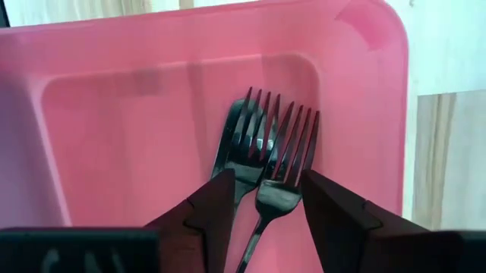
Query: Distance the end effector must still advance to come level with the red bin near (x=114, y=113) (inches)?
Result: 1.8 inches
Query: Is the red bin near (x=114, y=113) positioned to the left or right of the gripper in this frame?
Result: left
